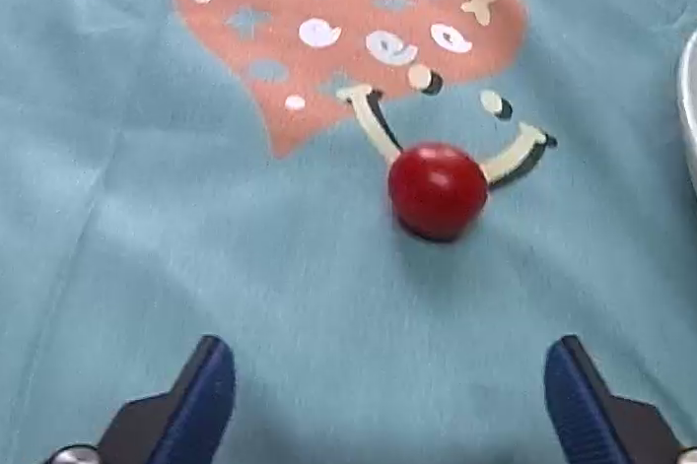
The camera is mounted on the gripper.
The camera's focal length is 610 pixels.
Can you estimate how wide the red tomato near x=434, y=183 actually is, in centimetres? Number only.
2.9
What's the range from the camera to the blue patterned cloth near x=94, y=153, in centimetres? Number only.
18.5
